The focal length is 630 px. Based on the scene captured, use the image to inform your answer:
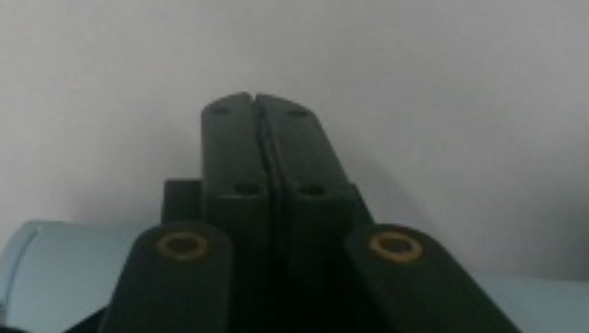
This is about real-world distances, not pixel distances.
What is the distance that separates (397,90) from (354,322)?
0.224 ft

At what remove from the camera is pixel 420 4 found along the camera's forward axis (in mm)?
134

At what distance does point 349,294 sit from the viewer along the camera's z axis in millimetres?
74

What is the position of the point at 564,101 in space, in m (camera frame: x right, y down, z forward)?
(0.053, -0.013, 0.133)

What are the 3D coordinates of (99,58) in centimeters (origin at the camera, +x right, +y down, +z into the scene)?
(-4.2, -2.3, 12.7)

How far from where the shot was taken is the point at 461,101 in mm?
132

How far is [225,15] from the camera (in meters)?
0.13

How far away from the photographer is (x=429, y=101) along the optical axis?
131 millimetres

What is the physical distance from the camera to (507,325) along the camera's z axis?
6.4 centimetres

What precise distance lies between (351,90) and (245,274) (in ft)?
0.20

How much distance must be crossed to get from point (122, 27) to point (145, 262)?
7.5 cm

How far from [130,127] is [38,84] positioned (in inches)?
0.88

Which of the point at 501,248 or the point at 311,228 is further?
the point at 501,248

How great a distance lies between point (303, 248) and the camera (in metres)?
0.08

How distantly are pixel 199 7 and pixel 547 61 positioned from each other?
0.07 meters

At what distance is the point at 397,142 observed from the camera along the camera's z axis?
130 millimetres

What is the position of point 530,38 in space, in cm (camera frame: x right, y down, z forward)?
(4.7, -2.6, 13.5)

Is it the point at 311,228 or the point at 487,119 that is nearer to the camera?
the point at 311,228

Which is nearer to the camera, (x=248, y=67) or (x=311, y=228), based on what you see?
(x=311, y=228)

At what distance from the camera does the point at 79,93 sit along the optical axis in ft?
0.41

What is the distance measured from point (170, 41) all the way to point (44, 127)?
32 millimetres
